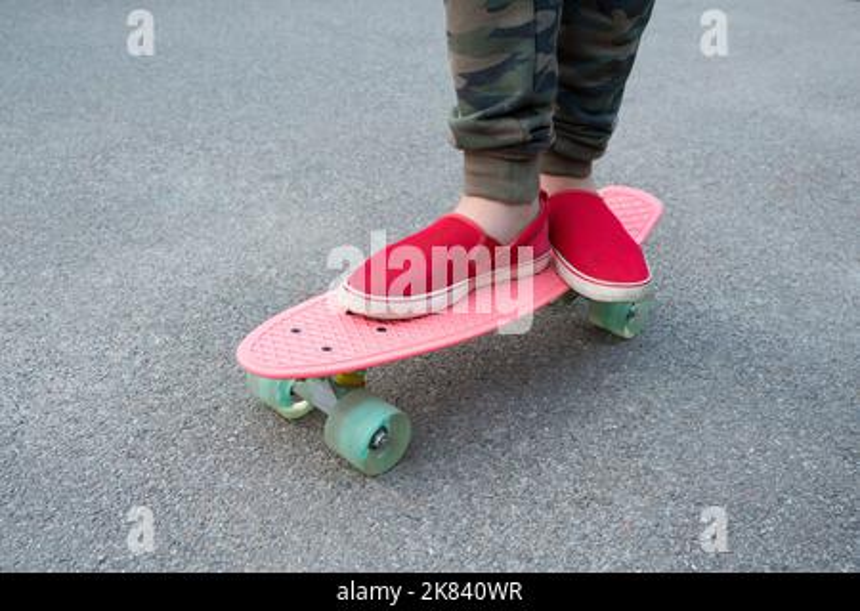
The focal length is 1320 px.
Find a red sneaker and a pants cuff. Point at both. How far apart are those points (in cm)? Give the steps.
Red sneaker: pixel (442, 268), depth ≈ 141.1 cm
Pants cuff: pixel (501, 178), depth ≈ 141.7 cm
Offset in the image plane ≈ 11.6 cm
Depth offset = 141.7 − 141.1 = 0.6 cm
Total distance = √(offset in the image plane² + depth offset²) = √(11.6² + 0.6²) = 11.6 cm
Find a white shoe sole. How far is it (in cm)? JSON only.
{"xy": [432, 296], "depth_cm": 140.6}
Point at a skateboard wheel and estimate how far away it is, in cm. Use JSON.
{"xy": [367, 432], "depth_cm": 131.0}
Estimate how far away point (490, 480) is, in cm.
134.0
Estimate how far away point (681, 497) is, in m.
1.326
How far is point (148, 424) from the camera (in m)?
1.396
